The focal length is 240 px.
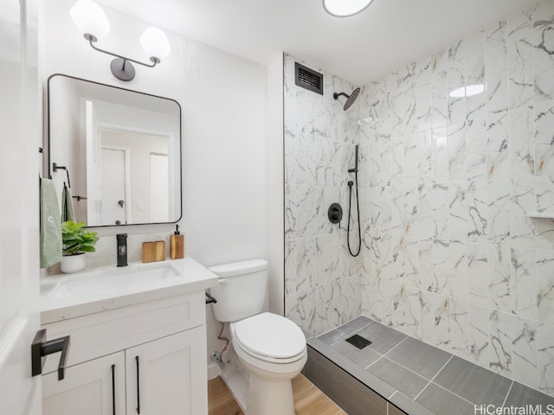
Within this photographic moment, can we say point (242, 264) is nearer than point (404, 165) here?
Yes

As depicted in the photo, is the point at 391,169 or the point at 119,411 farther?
the point at 391,169

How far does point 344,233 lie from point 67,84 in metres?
2.21

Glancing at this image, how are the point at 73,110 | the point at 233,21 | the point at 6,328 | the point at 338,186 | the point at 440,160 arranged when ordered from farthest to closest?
the point at 338,186
the point at 440,160
the point at 233,21
the point at 73,110
the point at 6,328

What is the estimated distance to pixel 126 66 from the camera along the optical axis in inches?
56.5

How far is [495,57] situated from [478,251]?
1.32 m

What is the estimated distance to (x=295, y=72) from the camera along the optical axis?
193 centimetres

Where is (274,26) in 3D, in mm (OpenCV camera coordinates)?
(-14, -1208, 1598)

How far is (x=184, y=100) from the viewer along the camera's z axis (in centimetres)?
165

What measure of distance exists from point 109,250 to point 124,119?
2.56 ft

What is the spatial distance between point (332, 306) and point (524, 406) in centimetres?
123

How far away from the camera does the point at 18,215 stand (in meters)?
0.45

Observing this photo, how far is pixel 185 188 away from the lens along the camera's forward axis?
1648mm

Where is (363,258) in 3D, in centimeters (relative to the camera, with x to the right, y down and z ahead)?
(88, 51, 241)

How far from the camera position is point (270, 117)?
1971 mm

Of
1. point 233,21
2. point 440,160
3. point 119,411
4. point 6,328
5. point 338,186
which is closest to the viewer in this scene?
point 6,328

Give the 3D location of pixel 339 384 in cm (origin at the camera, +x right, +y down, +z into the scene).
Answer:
(40, 112, 152)

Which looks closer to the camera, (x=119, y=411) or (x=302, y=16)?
(x=119, y=411)

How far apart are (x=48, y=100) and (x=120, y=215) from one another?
26.6 inches

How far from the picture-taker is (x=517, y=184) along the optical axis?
60.1 inches

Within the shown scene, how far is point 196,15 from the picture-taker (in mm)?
1492

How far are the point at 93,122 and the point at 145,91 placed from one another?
1.19 ft

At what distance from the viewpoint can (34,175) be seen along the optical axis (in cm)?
55
